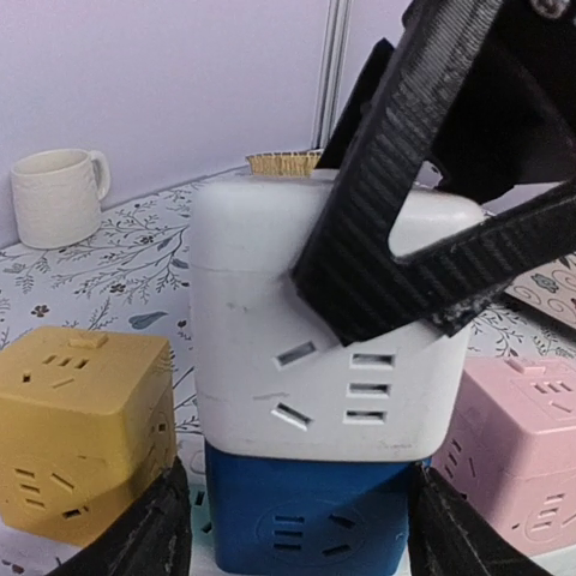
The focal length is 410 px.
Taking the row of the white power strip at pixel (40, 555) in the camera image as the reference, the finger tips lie above it.
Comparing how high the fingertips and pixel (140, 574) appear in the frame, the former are higher.
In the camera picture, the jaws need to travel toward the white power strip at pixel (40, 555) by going down.
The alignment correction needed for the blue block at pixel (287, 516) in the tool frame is 0.003 meters left and 0.009 meters down.
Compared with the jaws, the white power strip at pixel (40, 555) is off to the left.
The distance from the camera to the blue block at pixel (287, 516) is 0.095 meters.
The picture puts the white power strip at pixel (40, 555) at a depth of 0.106 meters.
